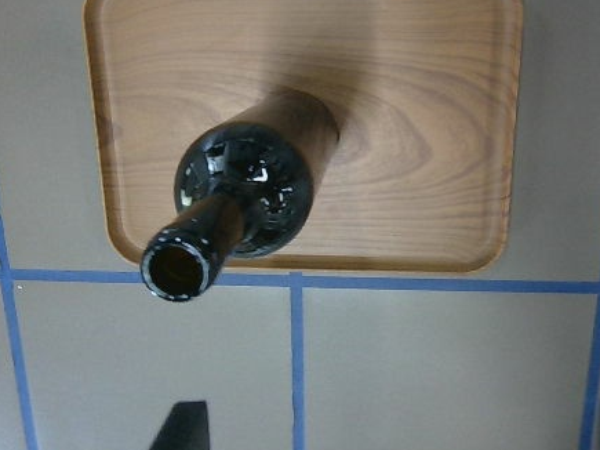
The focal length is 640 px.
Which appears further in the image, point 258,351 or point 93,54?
point 258,351

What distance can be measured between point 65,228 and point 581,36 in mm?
430

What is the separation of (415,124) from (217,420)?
1.031 ft

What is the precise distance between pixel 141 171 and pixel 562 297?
34.8 centimetres

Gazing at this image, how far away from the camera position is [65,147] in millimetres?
521

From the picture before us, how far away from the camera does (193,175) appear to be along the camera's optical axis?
32.7cm

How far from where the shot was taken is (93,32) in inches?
19.11

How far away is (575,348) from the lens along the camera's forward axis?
506mm

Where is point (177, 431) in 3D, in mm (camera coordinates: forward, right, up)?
(136, -25, -42)

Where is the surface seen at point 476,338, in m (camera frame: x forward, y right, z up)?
(0.518, 0.144, -0.093)

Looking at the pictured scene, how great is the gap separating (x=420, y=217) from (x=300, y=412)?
0.205 meters

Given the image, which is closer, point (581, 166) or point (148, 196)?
point (581, 166)

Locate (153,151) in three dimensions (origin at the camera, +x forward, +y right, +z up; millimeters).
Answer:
(509, -114, 58)

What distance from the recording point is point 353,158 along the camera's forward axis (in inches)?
19.08

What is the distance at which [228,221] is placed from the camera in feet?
0.927

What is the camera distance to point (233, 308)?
0.545 meters

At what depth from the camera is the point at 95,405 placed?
0.600m

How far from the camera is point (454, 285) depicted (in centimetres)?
50.5

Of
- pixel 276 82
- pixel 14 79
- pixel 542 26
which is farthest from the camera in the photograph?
pixel 14 79

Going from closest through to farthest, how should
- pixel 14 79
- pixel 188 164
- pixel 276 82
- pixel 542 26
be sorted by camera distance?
1. pixel 188 164
2. pixel 542 26
3. pixel 276 82
4. pixel 14 79

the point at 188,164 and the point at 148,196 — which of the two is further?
the point at 148,196

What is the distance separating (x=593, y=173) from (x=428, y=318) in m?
0.172

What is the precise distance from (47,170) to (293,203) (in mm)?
287
